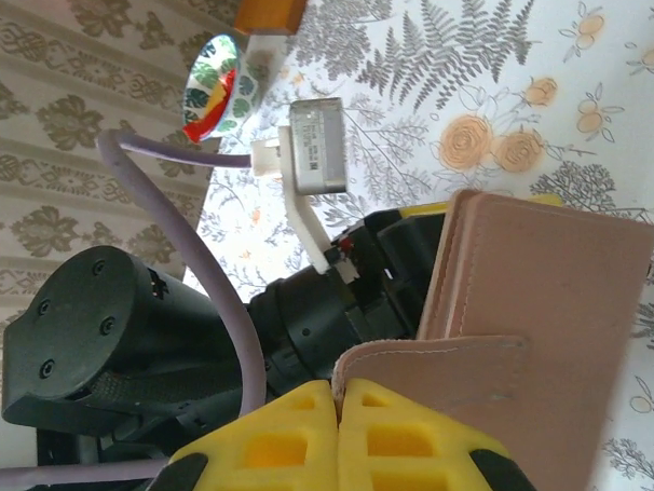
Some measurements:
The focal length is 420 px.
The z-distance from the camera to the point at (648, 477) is 205 mm.
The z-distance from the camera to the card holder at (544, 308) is 129 mm.
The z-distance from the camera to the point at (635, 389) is 213 mm.
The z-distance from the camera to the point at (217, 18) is 584 mm.
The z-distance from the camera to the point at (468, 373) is 121 mm.
